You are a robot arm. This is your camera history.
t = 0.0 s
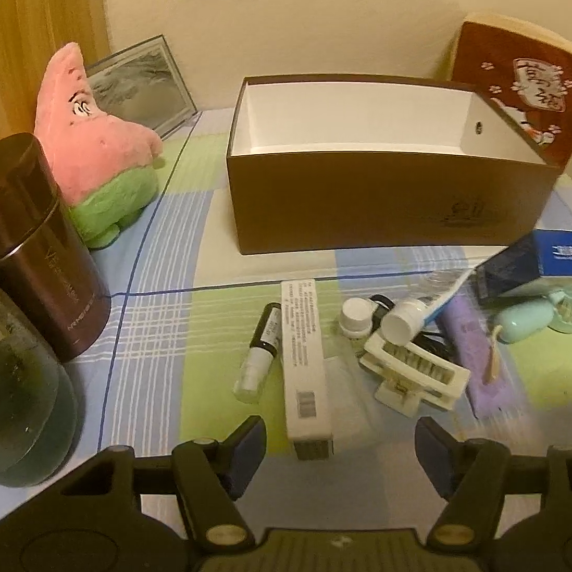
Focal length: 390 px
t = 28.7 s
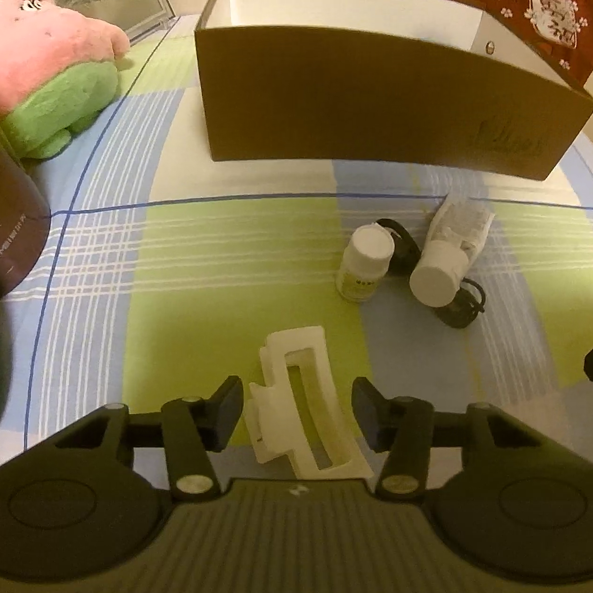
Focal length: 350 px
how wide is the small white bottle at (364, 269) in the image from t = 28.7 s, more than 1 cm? yes
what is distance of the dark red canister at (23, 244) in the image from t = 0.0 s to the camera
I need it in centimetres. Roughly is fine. 21 cm
